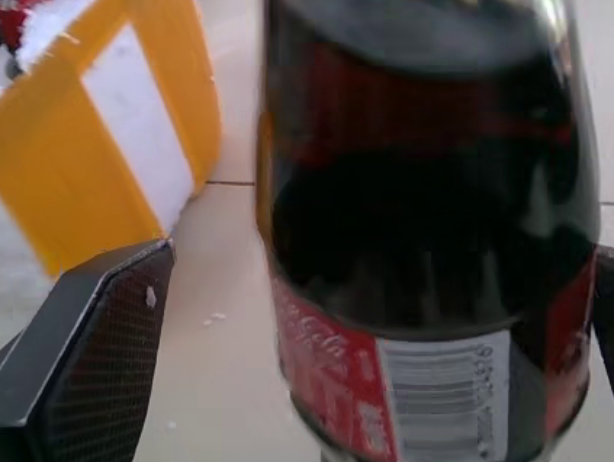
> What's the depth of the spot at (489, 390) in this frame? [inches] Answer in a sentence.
The spot at (489, 390) has a depth from the camera of 3.0 inches.
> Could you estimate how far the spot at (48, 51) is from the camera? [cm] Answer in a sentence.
The spot at (48, 51) sits 16.2 centimetres from the camera.
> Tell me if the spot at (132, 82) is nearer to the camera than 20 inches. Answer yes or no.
yes
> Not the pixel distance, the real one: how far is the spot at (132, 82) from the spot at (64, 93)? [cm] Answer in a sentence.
The spot at (64, 93) lies at a distance from the spot at (132, 82) of about 3.9 centimetres.
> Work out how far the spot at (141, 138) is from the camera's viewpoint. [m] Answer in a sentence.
From the viewpoint of this photo, the spot at (141, 138) is 0.212 metres away.
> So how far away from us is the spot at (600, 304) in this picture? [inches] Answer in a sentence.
The spot at (600, 304) is at a depth of 3.5 inches.
